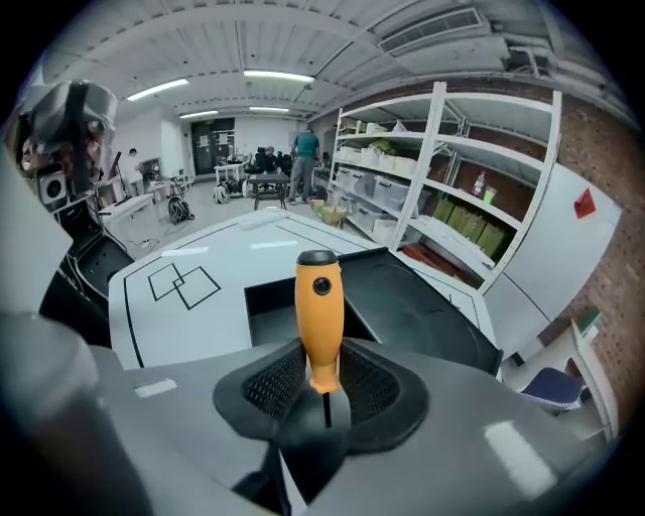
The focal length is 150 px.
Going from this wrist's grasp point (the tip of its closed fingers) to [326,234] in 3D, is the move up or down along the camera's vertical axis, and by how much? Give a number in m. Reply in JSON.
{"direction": "up", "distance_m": 0.136}

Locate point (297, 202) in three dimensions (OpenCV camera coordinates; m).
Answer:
(-0.514, -1.291, 3.175)

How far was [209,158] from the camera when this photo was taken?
460.3 cm

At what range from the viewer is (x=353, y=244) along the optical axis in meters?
0.438

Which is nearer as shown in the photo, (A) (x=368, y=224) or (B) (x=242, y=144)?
(A) (x=368, y=224)

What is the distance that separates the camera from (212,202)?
9.167 ft

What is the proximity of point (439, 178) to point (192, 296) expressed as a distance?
2398 millimetres

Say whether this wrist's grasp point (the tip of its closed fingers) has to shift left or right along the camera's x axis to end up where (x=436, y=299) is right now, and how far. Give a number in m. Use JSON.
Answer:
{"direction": "right", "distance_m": 0.178}

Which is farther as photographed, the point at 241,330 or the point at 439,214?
the point at 439,214

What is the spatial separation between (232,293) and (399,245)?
74.57 inches

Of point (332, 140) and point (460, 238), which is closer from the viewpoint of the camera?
point (460, 238)

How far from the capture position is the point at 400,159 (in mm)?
1359

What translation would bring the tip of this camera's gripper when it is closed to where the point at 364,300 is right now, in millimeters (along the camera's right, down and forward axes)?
(60, -4, 74)

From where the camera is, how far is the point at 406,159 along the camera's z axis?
1291mm

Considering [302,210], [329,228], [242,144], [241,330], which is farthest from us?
[242,144]

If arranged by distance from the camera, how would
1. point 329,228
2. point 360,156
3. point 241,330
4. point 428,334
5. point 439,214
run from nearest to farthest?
1. point 428,334
2. point 241,330
3. point 329,228
4. point 439,214
5. point 360,156

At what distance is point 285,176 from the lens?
223.5 centimetres

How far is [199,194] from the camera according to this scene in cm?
324.0

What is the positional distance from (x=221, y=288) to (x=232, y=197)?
3.706m

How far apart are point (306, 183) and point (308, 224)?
3.009 meters

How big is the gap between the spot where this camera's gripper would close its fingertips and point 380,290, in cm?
12.5

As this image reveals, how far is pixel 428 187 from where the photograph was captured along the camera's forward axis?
1555 millimetres

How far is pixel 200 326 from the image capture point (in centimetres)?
18.2

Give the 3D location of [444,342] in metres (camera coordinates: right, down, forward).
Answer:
(0.146, 0.096, 0.138)

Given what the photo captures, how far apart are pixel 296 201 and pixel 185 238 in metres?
3.122

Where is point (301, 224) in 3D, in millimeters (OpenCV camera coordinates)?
(-65, -123, 498)

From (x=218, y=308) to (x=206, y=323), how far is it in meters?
0.030
